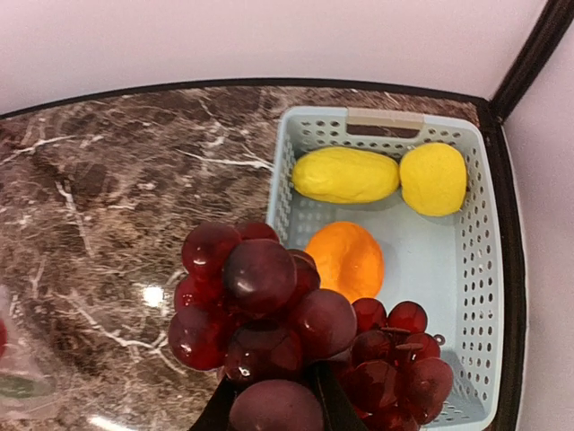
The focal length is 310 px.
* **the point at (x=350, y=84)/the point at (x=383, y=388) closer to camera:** the point at (x=383, y=388)
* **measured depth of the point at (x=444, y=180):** 26.8 centimeters
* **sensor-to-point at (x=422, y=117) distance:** 27.7 centimeters
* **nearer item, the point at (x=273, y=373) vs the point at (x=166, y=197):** the point at (x=273, y=373)
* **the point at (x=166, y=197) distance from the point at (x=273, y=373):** 33.9 centimeters
